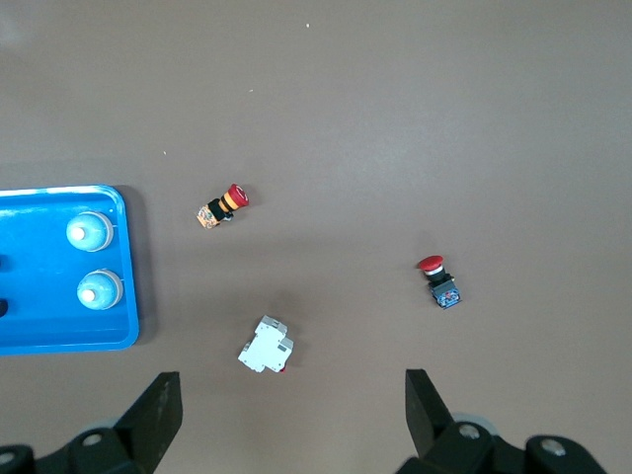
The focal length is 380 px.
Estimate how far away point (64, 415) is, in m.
0.658
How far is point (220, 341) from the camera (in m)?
0.632
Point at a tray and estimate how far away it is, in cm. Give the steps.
Pixel: (42, 269)
Edge pixels: (62, 188), (70, 351)
Apparent size = sqrt((70 - 62)^2 + (351 - 188)^2) = 163 px
True size: about 26.2 cm
Distance from the camera = focal length * true size / apparent size = 380 * 26.2 / 163 = 61.1 cm
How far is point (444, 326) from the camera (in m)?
0.616
